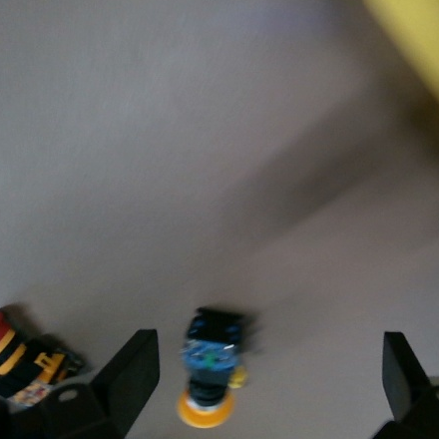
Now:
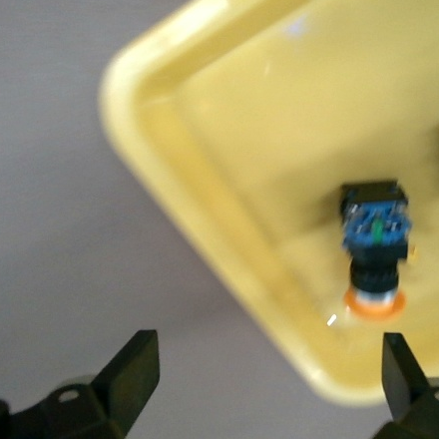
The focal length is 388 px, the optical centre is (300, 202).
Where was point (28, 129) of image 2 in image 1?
[233, 27]
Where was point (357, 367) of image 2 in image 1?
out of view
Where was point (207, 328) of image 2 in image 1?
[435, 247]
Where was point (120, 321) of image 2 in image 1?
[334, 257]
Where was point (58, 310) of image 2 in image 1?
[266, 256]
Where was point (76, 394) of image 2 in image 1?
on the gripper
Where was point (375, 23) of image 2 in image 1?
out of view
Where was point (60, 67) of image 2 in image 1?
out of view
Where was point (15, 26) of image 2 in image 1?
out of view
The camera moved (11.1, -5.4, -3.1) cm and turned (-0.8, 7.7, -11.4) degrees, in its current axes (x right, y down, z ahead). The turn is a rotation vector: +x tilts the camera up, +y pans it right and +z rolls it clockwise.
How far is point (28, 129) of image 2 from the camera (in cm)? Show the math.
Same point in image 1: (233, 27)
Lens distortion: small
With the camera's turn undone = (233, 27) rotated by (0.8, -7.7, 11.4) degrees = (216, 0)
Disparity in x = 216 - 28 = 188 px
Pixels from centre = 216 - 300 = -84 px
Depth = (focal length * move right - pixels from centre * move ahead) / disparity = (388 * 11.1 - (-84) * (-3.1)) / 188 = (4306.8 - 260.4) / 188 = 4046.4 / 188 = 21.5 cm
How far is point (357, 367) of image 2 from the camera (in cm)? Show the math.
Same point in image 1: out of view, so can't triangulate
Depth by eye: about 27.8 cm
